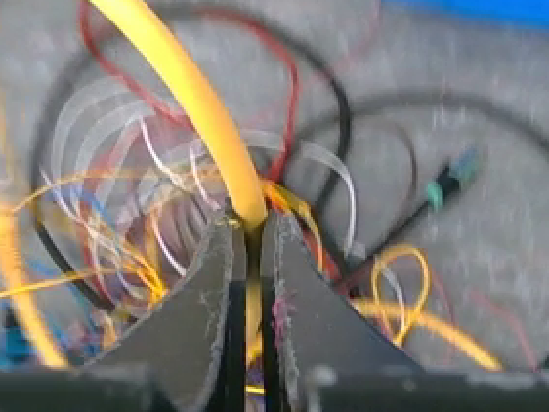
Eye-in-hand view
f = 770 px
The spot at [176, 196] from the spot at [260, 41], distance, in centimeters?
About 12.4 centimeters, straight-line.
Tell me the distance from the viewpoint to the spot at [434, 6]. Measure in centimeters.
I'd estimate 47.1 centimeters.
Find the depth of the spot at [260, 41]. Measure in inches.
20.5 inches from the camera.
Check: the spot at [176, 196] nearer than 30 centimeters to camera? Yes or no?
no
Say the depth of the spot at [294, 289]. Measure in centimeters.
I'd estimate 10.4 centimeters.
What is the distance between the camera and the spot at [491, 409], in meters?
Depth: 0.034 meters.
